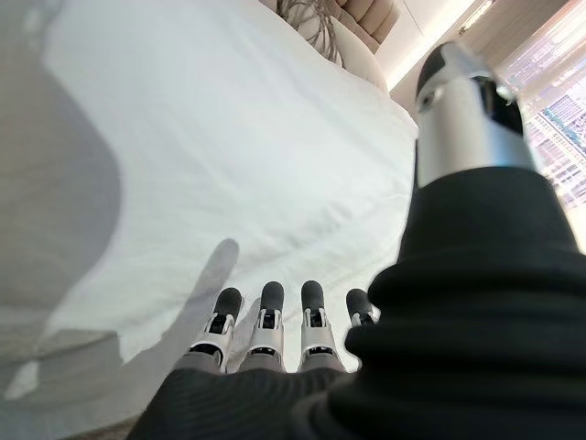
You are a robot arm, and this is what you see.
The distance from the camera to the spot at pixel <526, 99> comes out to 977 millimeters.
